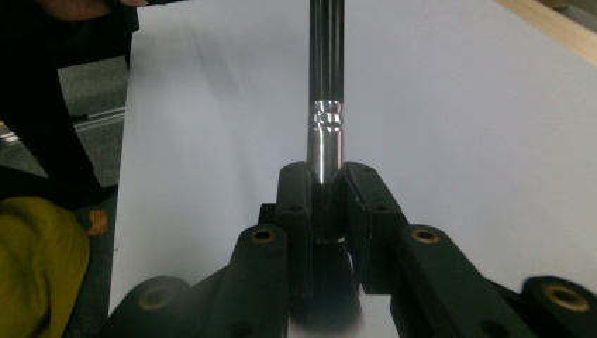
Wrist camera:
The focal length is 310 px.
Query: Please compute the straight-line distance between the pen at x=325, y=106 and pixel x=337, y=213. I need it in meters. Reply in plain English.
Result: Taking depth into account, the pen at x=325, y=106 and pixel x=337, y=213 are 0.031 m apart.
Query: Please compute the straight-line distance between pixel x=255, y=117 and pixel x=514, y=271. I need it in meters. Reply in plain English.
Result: Taking depth into account, pixel x=255, y=117 and pixel x=514, y=271 are 0.244 m apart.
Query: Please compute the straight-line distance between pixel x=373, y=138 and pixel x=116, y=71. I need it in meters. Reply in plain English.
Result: Taking depth into account, pixel x=373, y=138 and pixel x=116, y=71 are 1.672 m apart.
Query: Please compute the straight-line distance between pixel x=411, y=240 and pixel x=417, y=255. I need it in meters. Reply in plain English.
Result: Taking depth into account, pixel x=411, y=240 and pixel x=417, y=255 are 0.006 m apart.
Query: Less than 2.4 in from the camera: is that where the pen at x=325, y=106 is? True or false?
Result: false
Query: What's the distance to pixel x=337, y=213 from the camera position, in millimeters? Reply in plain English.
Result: From the viewpoint of this photo, pixel x=337, y=213 is 89 mm away.
